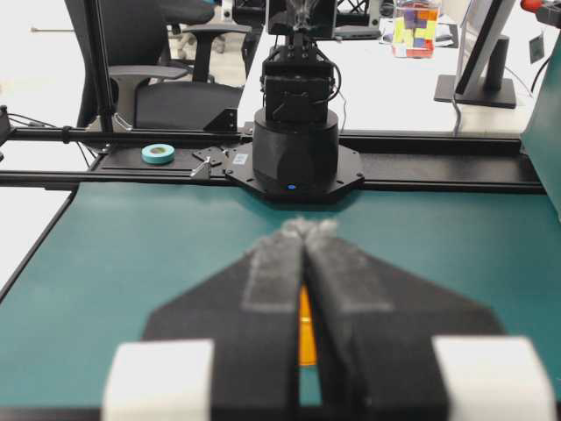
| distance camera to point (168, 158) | 33.5 inches. |
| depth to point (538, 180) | 31.7 inches. |
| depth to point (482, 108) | 42.0 inches. |
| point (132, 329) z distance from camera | 21.7 inches. |
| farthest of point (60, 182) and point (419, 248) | Point (60, 182). |
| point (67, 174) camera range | 32.0 inches. |
